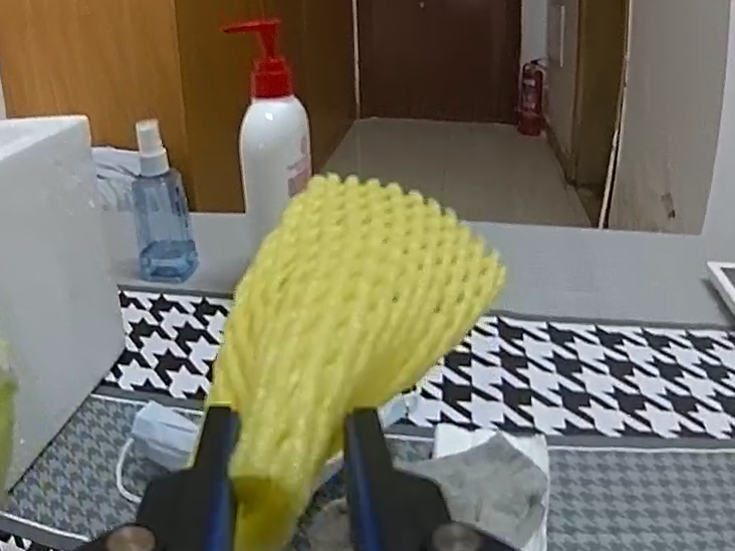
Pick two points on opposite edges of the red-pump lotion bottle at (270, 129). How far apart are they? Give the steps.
Physical span ~ 4.8 cm
Endpoints: (238, 134), (309, 125)
Span in pixels = sqrt((309 - 238)**2 + (134 - 125)**2) = 72 px
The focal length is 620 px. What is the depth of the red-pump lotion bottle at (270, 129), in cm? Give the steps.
Distance from the camera = focal length * physical span / span in pixels = 620 * 4.8 / 72 = 41.3 cm
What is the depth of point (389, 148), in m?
3.29
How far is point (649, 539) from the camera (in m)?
0.23
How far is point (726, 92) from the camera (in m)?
1.02
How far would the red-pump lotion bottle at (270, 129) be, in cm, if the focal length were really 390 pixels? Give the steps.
Distance from the camera = focal length * physical span / span in pixels = 390 * 4.8 / 72 = 26.0 cm
